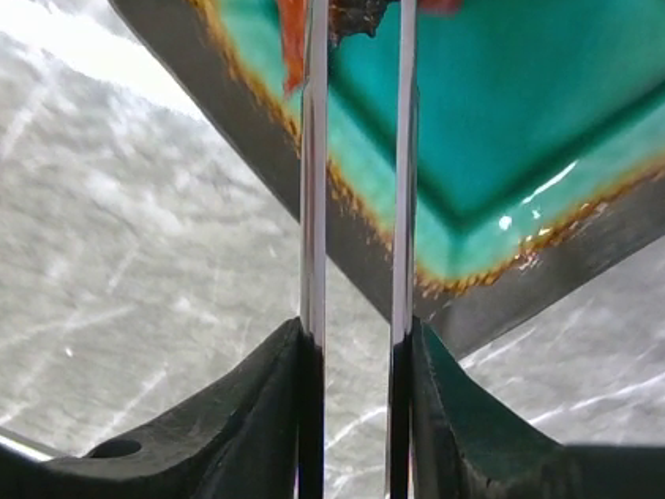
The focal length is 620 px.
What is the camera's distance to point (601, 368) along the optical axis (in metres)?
0.283

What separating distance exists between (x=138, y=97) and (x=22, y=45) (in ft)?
0.181

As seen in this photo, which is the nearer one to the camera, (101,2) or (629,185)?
(629,185)

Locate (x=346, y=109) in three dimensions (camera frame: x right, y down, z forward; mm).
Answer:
(6, -56, 250)

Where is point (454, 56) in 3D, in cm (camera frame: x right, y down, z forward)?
(4.6, -7.4, 23.4)

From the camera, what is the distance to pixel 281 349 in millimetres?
122

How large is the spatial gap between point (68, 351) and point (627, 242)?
285 millimetres

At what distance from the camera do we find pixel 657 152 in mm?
225

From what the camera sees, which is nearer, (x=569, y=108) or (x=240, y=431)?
(x=240, y=431)

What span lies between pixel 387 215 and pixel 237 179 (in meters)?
0.073

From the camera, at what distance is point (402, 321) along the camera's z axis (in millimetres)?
135

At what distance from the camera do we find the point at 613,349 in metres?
0.278

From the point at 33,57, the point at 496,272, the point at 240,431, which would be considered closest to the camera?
the point at 240,431

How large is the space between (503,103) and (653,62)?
55 millimetres

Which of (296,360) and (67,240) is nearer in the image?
(296,360)

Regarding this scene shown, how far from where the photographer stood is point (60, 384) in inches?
13.95

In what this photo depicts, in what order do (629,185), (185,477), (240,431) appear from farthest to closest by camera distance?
(629,185)
(240,431)
(185,477)

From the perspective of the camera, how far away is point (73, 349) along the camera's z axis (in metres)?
0.343

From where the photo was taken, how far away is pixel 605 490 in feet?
0.102

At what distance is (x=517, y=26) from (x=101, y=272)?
0.226m

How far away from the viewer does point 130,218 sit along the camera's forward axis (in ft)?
0.996

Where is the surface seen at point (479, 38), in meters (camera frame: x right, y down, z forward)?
(0.055, -0.079, 0.229)

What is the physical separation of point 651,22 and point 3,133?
28.1 cm
